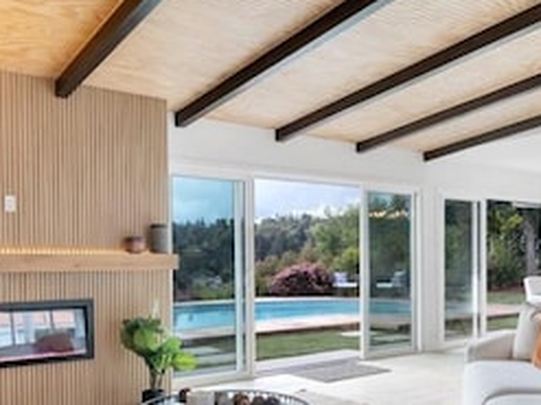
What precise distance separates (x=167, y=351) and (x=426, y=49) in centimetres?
302

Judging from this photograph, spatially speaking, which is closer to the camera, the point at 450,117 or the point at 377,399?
the point at 377,399

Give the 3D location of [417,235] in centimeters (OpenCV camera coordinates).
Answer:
(180, 44, 759)

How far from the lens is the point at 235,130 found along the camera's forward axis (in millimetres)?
6060

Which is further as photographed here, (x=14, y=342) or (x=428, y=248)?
(x=428, y=248)

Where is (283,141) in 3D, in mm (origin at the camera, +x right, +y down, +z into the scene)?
(118, -605, 6315)

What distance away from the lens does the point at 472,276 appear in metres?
8.17

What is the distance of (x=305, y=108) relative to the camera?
5870mm

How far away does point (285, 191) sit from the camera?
6.50m

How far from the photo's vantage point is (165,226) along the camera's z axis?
5.09 metres

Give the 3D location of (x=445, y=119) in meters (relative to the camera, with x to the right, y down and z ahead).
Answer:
(1.71, -0.79, 6.18)

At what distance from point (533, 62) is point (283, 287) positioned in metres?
3.17

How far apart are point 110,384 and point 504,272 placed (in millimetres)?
6078

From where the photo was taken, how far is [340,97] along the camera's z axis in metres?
5.70

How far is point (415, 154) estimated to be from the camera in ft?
25.2

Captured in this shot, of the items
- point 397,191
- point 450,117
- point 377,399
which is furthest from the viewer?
point 397,191

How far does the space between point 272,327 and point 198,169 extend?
7.07ft

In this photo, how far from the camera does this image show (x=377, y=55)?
4.83 metres

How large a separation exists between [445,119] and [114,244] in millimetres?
3465

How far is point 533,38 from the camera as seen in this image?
15.4ft

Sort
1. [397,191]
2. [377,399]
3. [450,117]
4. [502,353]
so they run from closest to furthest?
[502,353] < [377,399] < [450,117] < [397,191]

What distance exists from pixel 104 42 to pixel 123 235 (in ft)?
5.37

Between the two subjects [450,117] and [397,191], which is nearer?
[450,117]
